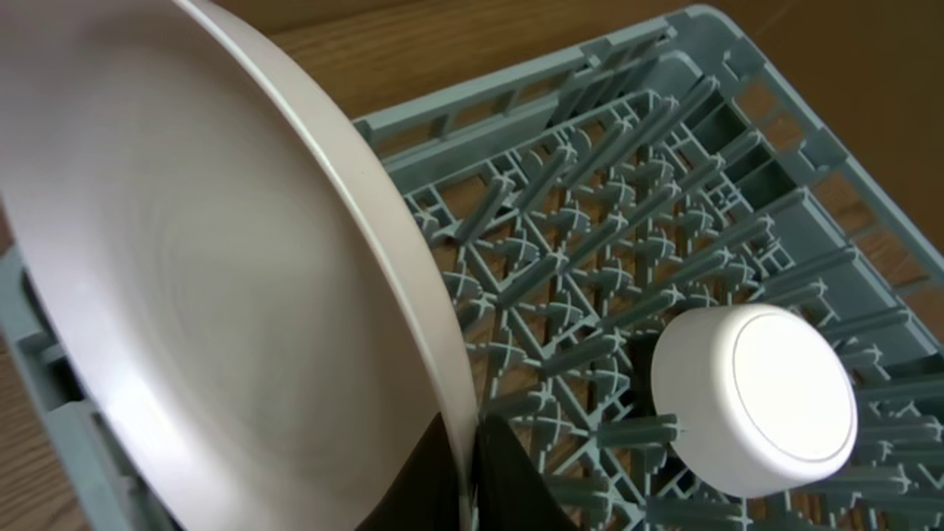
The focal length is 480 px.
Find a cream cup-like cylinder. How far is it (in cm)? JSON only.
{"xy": [752, 385], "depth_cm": 26.0}
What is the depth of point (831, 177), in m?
0.391
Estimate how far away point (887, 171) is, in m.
0.518
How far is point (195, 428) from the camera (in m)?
0.156
